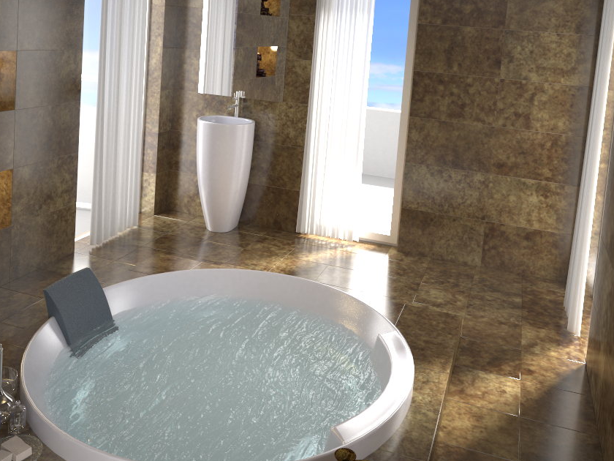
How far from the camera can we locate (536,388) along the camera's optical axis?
133 inches

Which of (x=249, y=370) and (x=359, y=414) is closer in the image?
(x=359, y=414)

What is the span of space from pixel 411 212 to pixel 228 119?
1.67 metres

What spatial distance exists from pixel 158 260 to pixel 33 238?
0.81 metres

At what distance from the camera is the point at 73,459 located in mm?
2450

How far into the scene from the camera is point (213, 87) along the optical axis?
5.23 meters

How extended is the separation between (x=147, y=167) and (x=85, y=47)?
3.76 feet

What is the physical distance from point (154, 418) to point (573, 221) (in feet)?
10.5

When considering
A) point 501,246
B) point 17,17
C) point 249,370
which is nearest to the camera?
point 249,370

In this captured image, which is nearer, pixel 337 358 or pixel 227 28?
pixel 337 358

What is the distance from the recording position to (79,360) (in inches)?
124

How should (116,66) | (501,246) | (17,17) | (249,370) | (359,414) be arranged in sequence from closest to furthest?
(359,414) < (249,370) < (17,17) < (116,66) < (501,246)

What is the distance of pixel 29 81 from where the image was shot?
3.80 meters

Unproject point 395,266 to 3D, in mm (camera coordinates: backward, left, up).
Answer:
(-4798, -646, -252)

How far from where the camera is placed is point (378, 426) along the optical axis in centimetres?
263

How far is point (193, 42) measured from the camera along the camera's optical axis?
5187 millimetres

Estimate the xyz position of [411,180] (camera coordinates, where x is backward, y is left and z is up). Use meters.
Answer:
(-4.90, -0.81, 0.38)

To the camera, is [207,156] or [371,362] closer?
[371,362]

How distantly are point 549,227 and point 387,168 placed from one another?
3.12m

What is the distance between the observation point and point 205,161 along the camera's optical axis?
4.96 metres

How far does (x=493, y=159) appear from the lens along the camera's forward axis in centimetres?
465

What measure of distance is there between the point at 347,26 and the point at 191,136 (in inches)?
66.1

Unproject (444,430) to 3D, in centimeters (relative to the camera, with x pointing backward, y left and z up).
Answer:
(-301, -60, -84)
